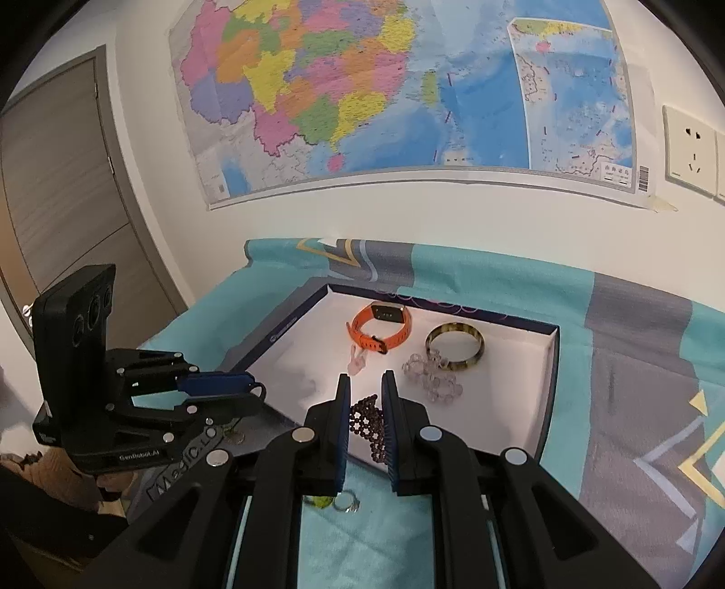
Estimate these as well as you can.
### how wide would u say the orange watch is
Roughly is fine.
0.07 m

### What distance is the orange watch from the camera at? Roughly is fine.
0.31 m

